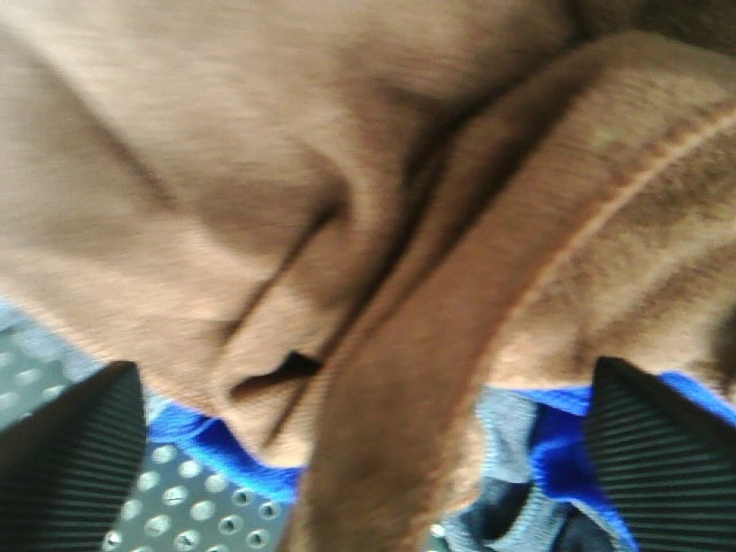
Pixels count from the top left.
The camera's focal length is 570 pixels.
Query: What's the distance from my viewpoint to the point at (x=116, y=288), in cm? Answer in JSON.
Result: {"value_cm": 16.4}
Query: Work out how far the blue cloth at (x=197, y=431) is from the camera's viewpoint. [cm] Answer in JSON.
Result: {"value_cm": 19.9}
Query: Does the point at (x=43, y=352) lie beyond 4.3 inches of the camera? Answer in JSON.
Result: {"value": true}
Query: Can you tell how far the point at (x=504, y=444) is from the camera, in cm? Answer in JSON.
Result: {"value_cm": 18.8}
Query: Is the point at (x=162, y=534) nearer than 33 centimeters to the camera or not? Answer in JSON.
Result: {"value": true}
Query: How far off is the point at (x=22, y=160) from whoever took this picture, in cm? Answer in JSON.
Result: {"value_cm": 14.0}
